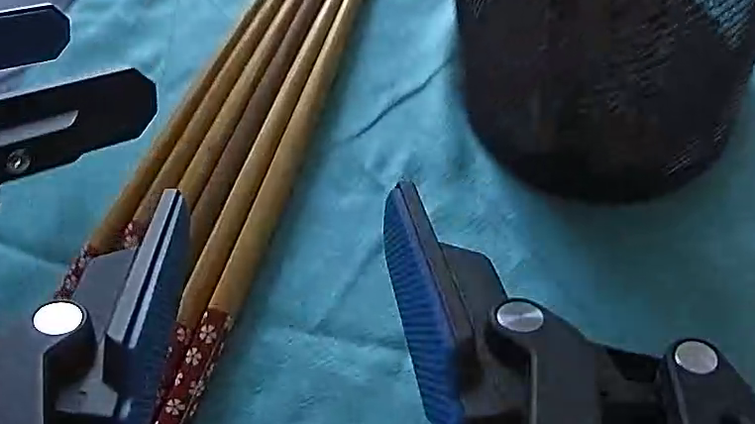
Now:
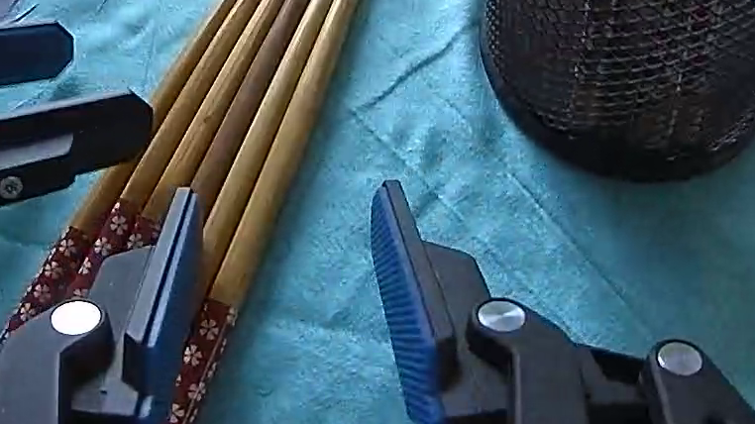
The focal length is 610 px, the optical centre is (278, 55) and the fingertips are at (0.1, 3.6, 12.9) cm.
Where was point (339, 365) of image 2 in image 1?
[321, 366]
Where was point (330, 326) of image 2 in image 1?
[314, 332]
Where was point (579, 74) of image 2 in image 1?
[538, 108]
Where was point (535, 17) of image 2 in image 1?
[497, 59]
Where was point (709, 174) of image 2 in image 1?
[669, 195]
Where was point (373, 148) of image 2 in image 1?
[356, 174]
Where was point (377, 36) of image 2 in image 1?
[364, 73]
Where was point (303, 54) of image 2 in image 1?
[297, 89]
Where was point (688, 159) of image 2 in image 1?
[645, 182]
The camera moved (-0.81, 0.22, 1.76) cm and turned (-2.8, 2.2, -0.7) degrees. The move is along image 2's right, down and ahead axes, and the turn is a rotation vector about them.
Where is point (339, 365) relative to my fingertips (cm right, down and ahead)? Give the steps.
In image 1: (321, 366)
Lens distortion: large, but it mostly cancels out here
Corrected for the turn = (321, 366) rotated by (2.8, -2.2, 0.7) degrees = (293, 329)
Disparity in x = 293 - 339 = -46 px
Pixels from centre = 293 - 278 = 15 px
Depth = (focal length · move right - pixels from centre · move ahead) / disparity = (610 · (-0.81) - 15 · 1.76) / (-46) = (-494.1 - 26.4) / (-46) = -520.5 / (-46) = 11.3 cm
Right of the camera ≈ 1.2 cm
Down from the camera ≈ 6.3 cm
From the fingertips = (right, down, depth) - fingertips = (1.2, 6.3, 11.3) - (0.1, 3.6, 12.9) = (1.1, 2.7, -1.6) cm
Is that point where the fingertips would close? no
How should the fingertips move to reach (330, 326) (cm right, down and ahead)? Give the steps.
In image 1: (314, 332)
Lens distortion: large, but it mostly cancels out here
Corrected for the turn = (314, 332) rotated by (2.8, -2.2, 0.7) degrees = (287, 297)
Disparity in x = 287 - 330 = -43 px
Pixels from centre = 287 - 278 = 9 px
Depth = (focal length · move right - pixels from centre · move ahead) / disparity = (610 · (-0.81) - 9 · 1.76) / (-43) = (-494.1 - 15.84) / (-43) = -509.94 / (-43) = 11.9 cm
Right of the camera ≈ 1.1 cm
Down from the camera ≈ 5.7 cm
From the fingertips = (right, down, depth) - fingertips = (1.1, 5.7, 11.9) - (0.1, 3.6, 12.9) = (1.0, 2.1, -1.0) cm
Is that point where the fingertips would close? maybe
